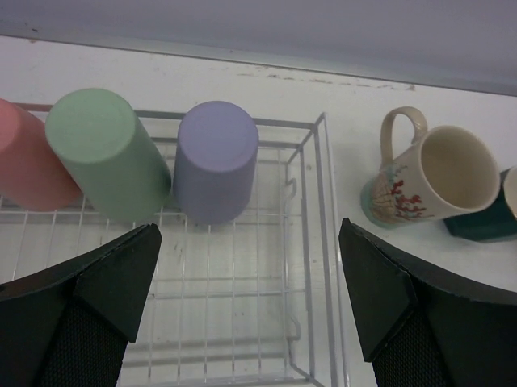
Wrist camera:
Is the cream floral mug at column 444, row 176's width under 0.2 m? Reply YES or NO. YES
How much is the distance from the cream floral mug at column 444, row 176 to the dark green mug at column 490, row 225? approximately 0.090 m
